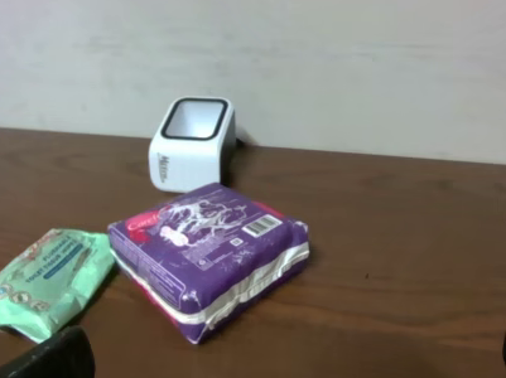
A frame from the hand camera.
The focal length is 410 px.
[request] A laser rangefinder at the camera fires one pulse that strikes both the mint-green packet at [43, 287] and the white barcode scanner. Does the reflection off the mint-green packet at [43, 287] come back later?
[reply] no
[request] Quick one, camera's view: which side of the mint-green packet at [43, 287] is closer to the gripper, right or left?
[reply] right
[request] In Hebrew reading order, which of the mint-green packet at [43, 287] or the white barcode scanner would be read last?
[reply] the mint-green packet
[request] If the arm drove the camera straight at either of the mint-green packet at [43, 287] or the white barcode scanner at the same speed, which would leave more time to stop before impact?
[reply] the white barcode scanner
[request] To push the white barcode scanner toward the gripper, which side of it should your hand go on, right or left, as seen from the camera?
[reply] left
